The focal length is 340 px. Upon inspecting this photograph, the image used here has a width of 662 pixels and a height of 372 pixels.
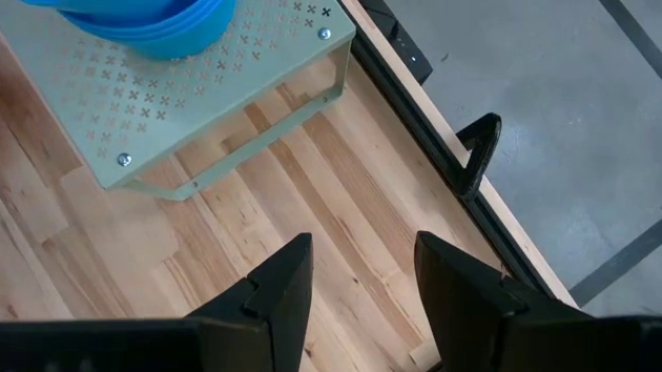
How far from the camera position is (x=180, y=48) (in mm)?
225

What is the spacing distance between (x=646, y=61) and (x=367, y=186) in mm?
1619

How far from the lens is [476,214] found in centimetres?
37.1

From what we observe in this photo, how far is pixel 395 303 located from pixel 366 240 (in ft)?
0.247

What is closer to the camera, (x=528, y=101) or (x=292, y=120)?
(x=292, y=120)

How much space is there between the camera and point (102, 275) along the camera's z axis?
0.360 m

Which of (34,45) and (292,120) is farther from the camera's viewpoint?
(292,120)

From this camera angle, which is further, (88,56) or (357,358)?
(357,358)

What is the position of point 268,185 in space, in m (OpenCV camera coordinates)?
(-0.069, 0.000, 0.378)

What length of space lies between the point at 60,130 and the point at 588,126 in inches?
62.68

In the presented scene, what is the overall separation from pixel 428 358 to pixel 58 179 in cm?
44.7

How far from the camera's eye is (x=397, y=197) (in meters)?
0.383

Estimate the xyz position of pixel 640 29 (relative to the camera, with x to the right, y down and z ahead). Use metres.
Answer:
(1.243, -0.627, 1.345)

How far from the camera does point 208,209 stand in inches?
14.67

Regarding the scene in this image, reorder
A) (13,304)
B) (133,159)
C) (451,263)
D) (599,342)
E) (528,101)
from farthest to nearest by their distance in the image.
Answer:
(528,101)
(13,304)
(133,159)
(451,263)
(599,342)

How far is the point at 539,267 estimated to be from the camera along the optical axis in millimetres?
365

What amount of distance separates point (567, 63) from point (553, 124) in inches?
10.27

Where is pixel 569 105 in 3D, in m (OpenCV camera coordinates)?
(0.920, -0.310, 1.294)

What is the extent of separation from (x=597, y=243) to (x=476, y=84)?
2.428 feet

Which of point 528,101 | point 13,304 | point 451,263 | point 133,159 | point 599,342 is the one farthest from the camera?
point 528,101

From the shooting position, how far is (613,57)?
1.326m

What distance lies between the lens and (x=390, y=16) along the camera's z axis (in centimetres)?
74.7

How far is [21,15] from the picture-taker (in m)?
0.248
